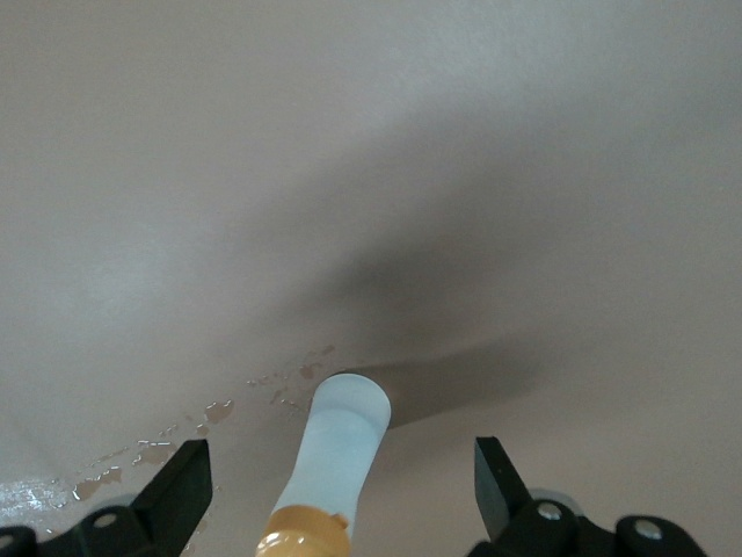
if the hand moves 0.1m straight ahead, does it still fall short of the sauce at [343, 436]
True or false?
True.
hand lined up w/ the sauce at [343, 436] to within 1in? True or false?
False.
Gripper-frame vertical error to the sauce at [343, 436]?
Down: 0.074m.
